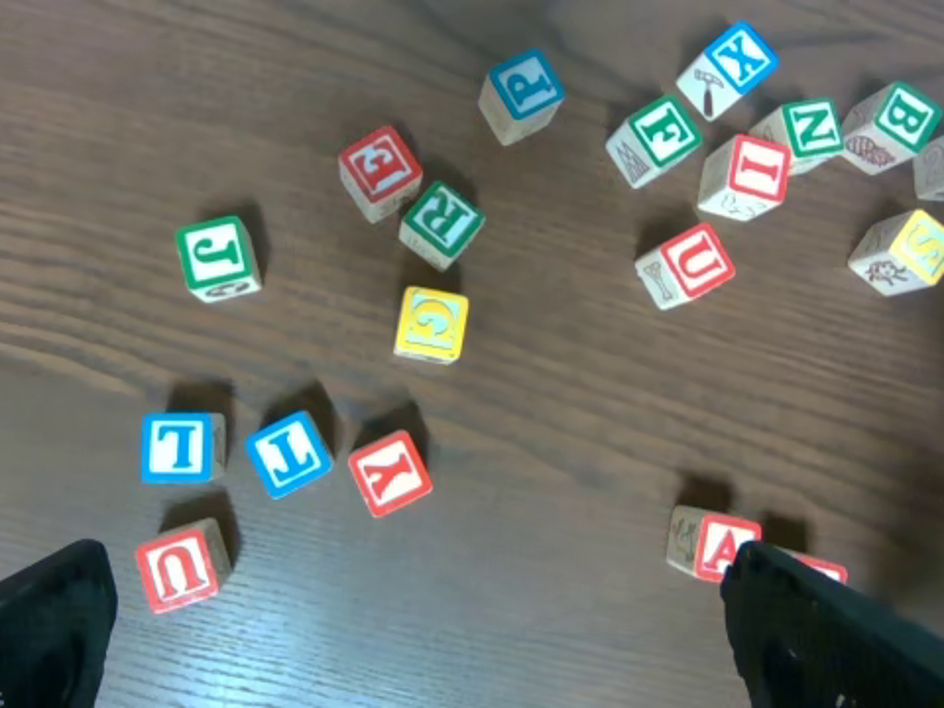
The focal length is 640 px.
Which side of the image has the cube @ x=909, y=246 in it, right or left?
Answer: Right.
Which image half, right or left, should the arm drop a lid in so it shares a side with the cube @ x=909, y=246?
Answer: Right.
